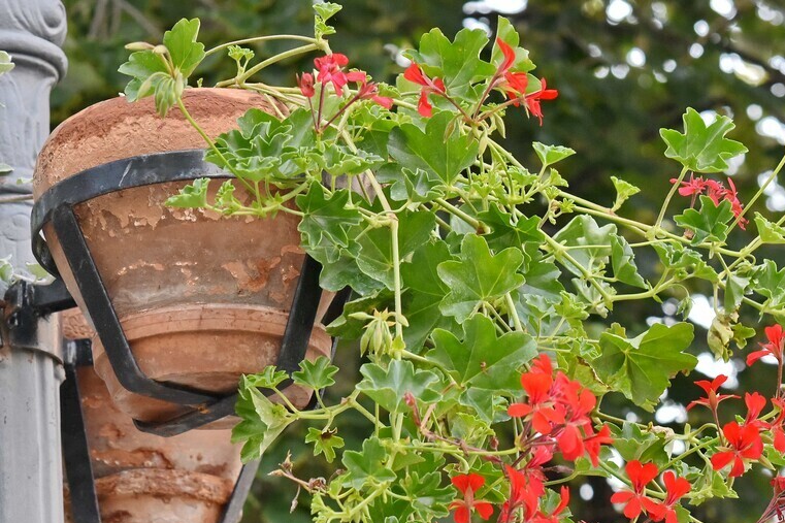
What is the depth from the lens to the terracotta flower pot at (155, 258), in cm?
431.1
